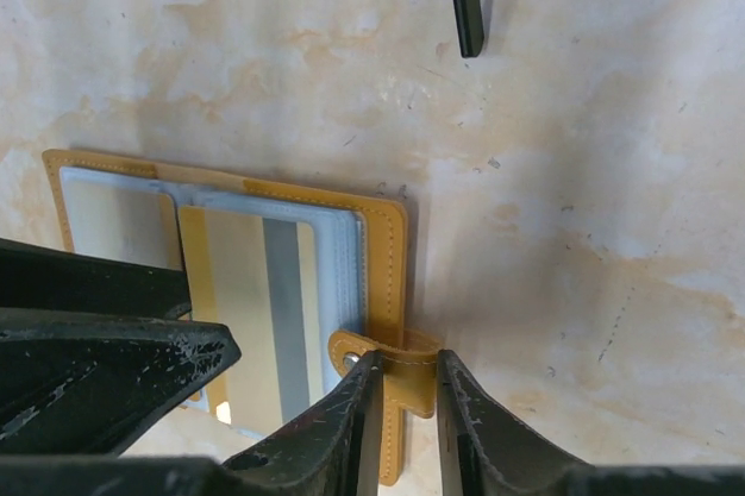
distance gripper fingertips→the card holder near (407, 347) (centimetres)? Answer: 1
